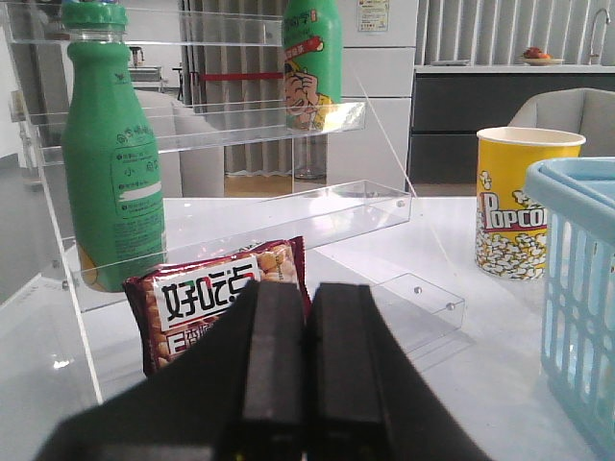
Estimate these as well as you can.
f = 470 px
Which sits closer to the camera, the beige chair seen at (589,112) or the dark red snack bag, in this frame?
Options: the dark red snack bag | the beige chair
the dark red snack bag
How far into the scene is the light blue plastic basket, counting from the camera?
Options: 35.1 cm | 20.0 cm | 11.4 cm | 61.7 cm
35.1 cm
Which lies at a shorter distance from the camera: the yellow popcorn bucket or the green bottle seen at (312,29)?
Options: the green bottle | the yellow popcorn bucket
the green bottle
